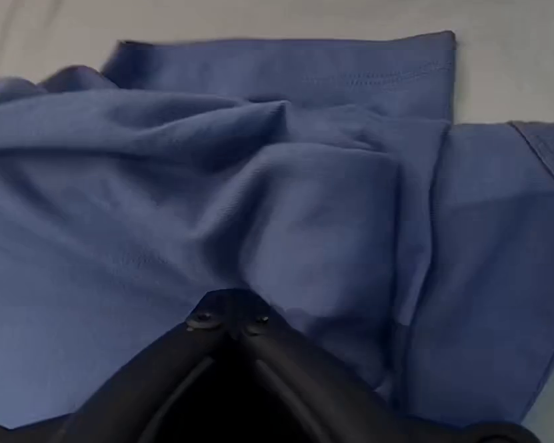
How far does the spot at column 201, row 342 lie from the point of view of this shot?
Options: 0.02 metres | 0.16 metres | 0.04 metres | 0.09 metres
0.09 metres
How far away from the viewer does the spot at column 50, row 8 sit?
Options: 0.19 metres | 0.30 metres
0.30 metres
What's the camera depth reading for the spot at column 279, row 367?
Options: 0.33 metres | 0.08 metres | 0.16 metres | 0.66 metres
0.08 metres
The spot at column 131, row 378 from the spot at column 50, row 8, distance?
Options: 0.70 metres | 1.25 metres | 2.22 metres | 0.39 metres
0.39 metres
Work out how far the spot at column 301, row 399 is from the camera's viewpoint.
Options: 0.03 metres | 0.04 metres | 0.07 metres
0.07 metres
